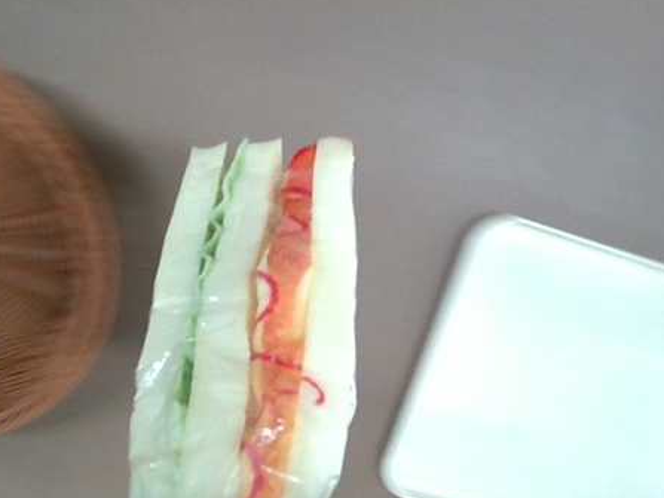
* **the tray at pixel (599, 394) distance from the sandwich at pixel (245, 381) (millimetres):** 473
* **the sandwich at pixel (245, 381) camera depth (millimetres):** 106
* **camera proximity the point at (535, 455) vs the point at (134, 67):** point at (134, 67)
